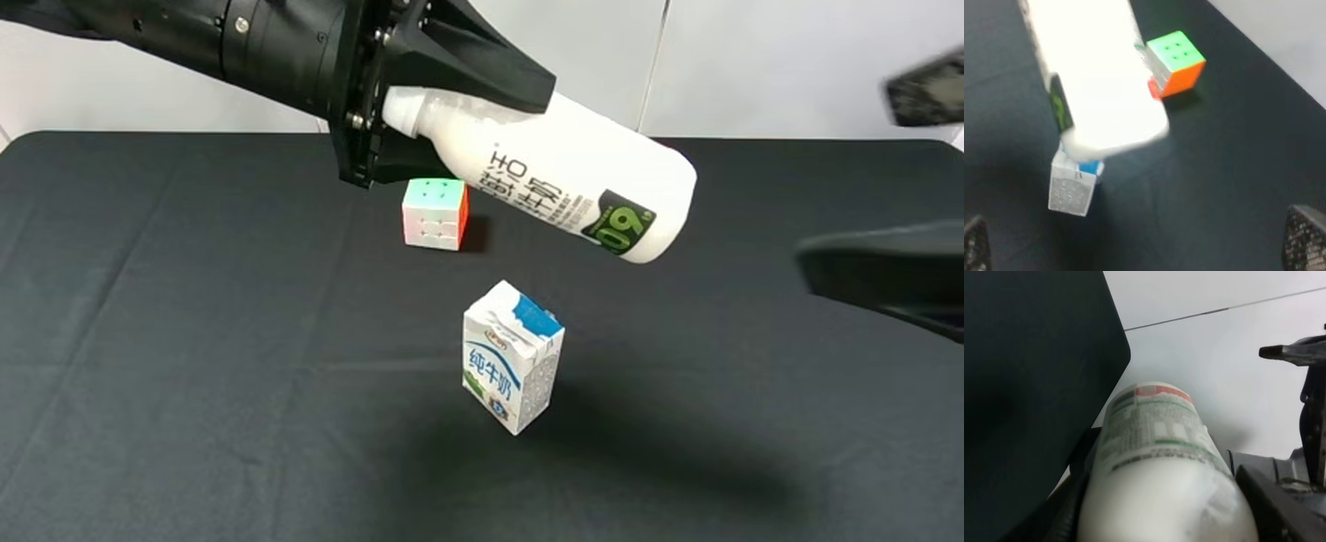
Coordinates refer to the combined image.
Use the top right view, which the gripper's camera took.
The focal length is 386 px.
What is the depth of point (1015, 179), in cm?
42.0
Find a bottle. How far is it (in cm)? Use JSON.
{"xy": [1091, 72], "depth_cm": 18.0}
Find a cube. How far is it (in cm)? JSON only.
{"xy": [1176, 64], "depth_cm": 47.8}
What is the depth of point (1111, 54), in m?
0.182
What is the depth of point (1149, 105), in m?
0.180
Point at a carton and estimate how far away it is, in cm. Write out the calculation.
Position in the image: (1073, 189)
Endpoints: (1051, 174), (1093, 191)
Span in pixels = √((1093 − 1051)² + (191 − 174)²) = 45 px
True span ≈ 4.2 cm
Distance = focal length × true span ÷ span in pixels = 386 × 4.2 ÷ 45 = 36.0 cm
